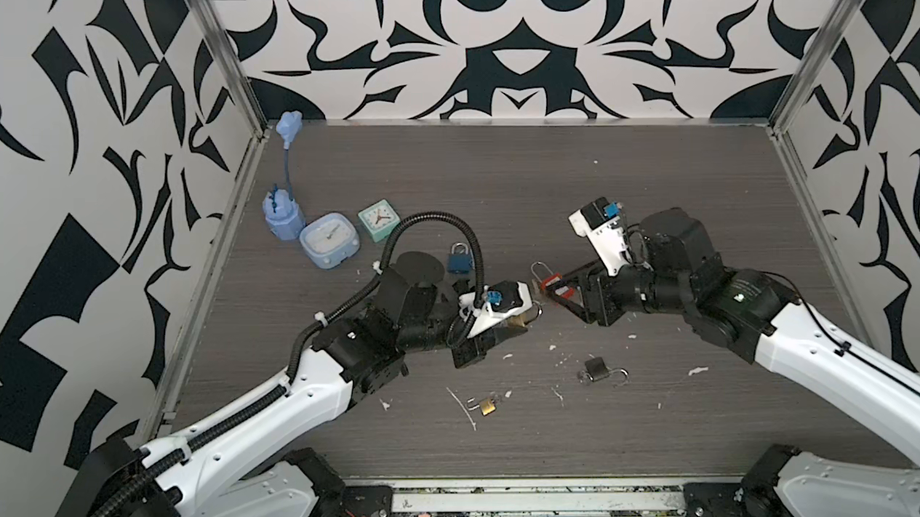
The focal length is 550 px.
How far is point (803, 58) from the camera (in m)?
1.157
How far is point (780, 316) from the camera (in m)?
0.532
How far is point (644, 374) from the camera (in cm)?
88.3
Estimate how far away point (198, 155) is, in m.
1.066
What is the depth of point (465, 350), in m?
0.694
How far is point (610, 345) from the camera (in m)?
0.918
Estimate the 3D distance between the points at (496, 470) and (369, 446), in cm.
19.1
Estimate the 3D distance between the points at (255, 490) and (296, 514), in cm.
7.3
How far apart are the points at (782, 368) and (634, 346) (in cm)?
40.7
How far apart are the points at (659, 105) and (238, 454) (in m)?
1.079
